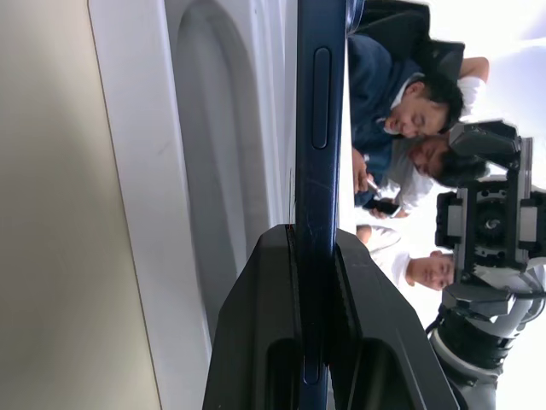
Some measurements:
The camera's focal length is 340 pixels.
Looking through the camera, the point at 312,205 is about 0.07 m away.
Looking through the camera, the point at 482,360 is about 0.28 m away.
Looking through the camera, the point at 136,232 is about 0.11 m away.
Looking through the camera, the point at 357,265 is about 0.07 m away.
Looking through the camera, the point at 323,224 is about 0.07 m away.
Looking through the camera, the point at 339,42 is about 0.07 m away.
